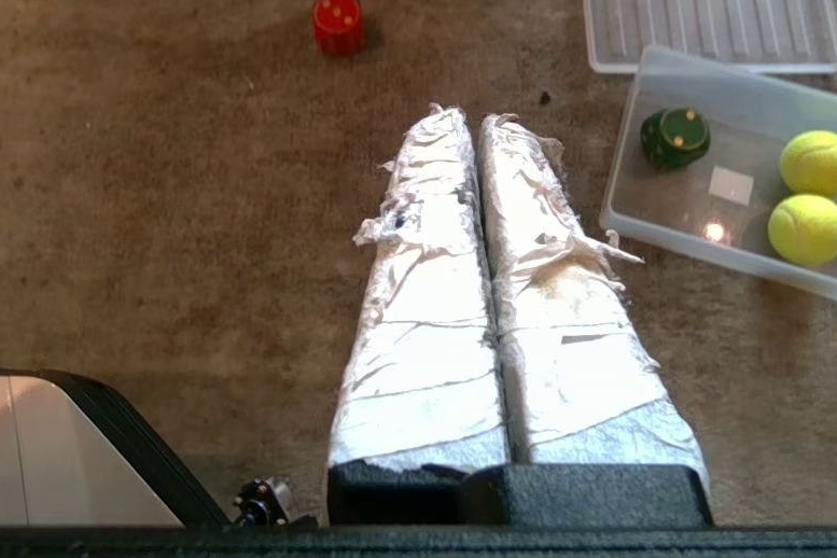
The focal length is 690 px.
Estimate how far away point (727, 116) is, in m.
0.70
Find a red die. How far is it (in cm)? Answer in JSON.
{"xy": [336, 8], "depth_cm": 70.4}
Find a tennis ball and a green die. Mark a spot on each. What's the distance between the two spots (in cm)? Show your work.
Tennis ball: pixel (810, 231), depth ≈ 62.2 cm
Green die: pixel (675, 137), depth ≈ 64.7 cm
Difference across the image ≈ 14.3 cm
Depth difference = 64.7 − 62.2 = 2.5 cm
Straight-line distance = √(difference across the image² + depth difference²) = √(14.3² + 2.5²) = 14.5 cm
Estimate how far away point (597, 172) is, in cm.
69.6
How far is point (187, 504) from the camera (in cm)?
40.7
